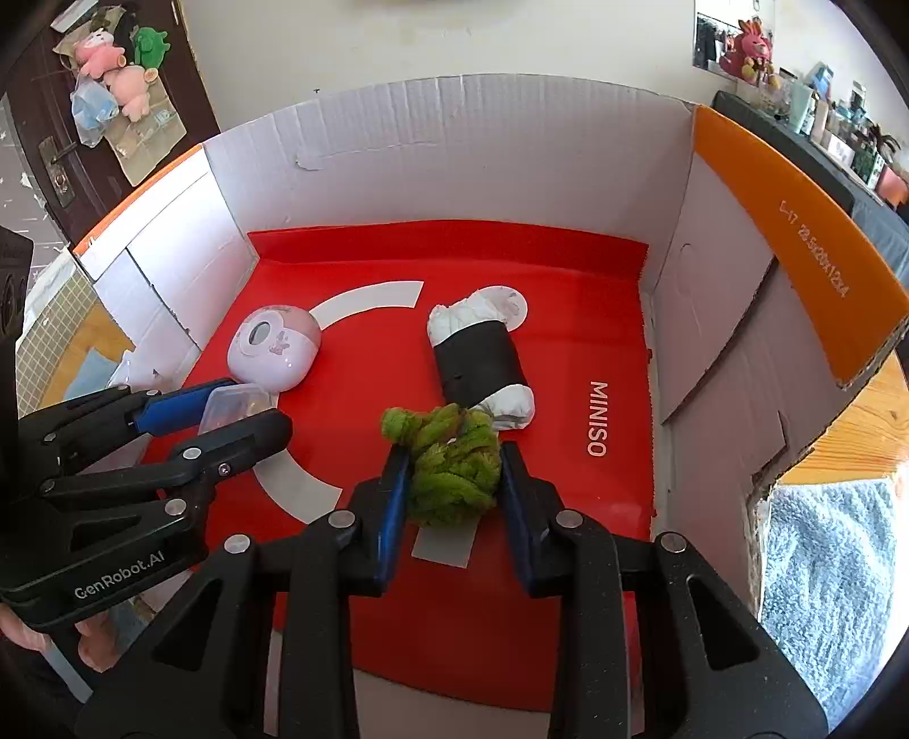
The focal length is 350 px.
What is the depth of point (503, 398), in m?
0.123
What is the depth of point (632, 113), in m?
0.105
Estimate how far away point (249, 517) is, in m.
0.122
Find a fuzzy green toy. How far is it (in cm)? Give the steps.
Pixel: (453, 445)
Opposite edges: (438, 407), (446, 525)
Span in pixels = sqrt((446 - 438)^2 + (525 - 407)^2) = 118 px
Physical span ≈ 3.9 cm
Distance from the camera = focal length * physical span / span in pixels = 350 * 3.9 / 118 = 11.6 cm
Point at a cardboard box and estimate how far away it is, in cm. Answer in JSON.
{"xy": [497, 147], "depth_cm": 14.0}
